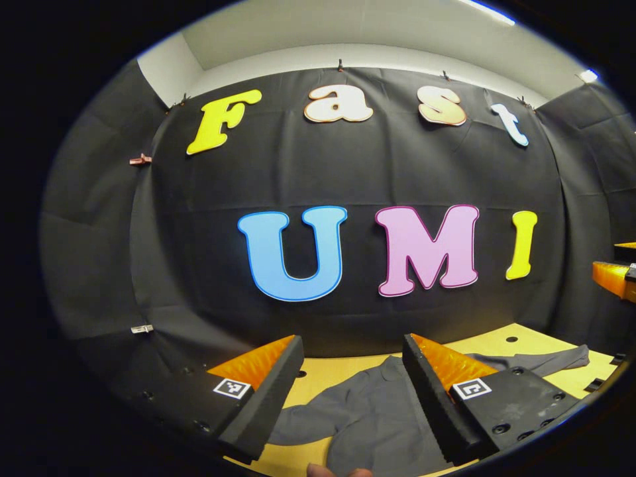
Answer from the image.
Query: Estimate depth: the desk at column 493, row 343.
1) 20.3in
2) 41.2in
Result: 1
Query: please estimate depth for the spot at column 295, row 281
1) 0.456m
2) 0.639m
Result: 2
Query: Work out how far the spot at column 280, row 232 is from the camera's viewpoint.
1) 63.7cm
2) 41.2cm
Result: 1
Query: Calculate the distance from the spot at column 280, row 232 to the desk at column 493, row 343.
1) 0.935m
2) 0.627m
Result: 1
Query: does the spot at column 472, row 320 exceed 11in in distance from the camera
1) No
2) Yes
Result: 2
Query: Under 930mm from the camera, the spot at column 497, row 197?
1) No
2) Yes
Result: 2
